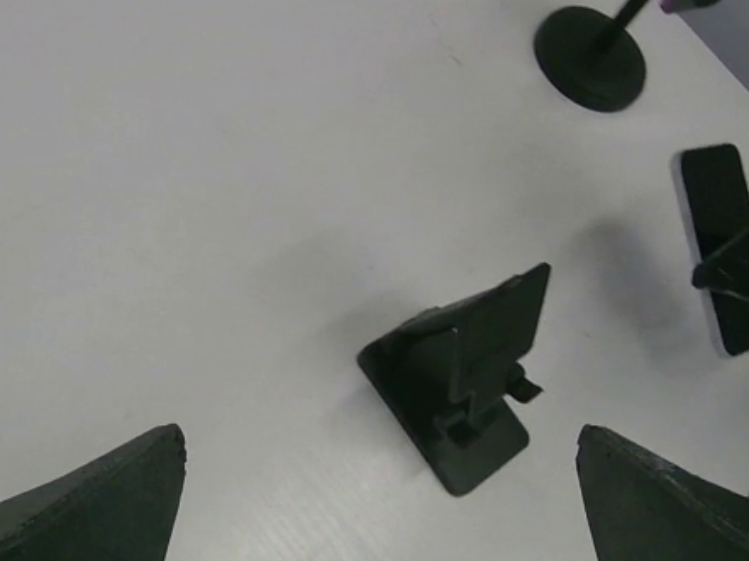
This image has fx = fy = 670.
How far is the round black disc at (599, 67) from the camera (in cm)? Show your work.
Real span: about 10.9 cm
Endpoints: (544, 21), (636, 98)
Apparent span = sqrt((636 - 544)^2 + (98 - 21)^2) = 120 px
Distance = focal length * real span / apparent span = 670 * 10.9 / 120 = 60.9 cm
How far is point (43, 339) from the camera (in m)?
0.373
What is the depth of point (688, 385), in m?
0.511
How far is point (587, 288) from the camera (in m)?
0.514
